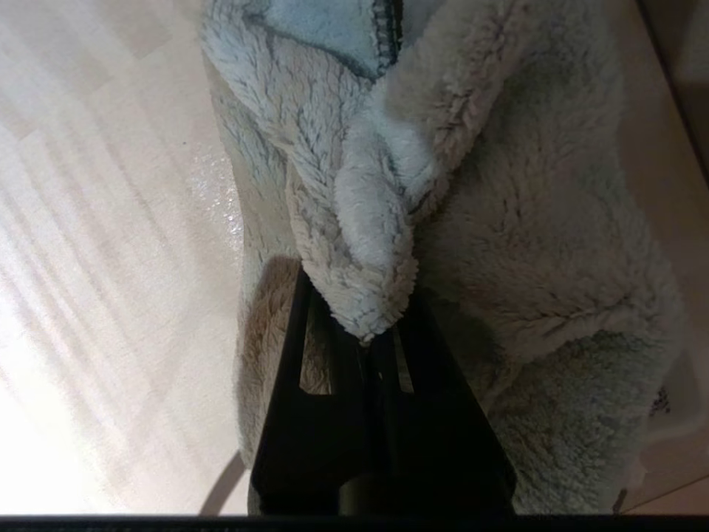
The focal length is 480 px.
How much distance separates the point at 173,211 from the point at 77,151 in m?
0.04

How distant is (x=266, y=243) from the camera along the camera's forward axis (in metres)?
0.14

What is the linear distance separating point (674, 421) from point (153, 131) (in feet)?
0.65

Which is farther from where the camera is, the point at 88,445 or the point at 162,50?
the point at 88,445

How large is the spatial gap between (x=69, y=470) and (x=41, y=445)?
1.4 cm

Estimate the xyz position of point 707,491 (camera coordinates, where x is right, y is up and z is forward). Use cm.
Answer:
(12.4, -7.9, 17.8)

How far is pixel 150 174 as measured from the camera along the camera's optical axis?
5.80 inches

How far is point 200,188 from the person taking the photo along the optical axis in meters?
0.15

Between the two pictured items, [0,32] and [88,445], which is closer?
[0,32]

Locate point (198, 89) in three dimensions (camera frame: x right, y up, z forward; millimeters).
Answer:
(-48, 54, 142)

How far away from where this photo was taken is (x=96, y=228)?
0.494 ft

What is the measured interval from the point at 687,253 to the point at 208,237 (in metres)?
0.15

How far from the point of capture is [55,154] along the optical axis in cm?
14.5

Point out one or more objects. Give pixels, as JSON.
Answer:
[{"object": "fluffy cloth", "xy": [506, 244]}]

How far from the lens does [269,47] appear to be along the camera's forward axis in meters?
0.12

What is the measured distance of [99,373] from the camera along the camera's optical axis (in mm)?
162

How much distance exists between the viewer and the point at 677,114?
0.14 metres
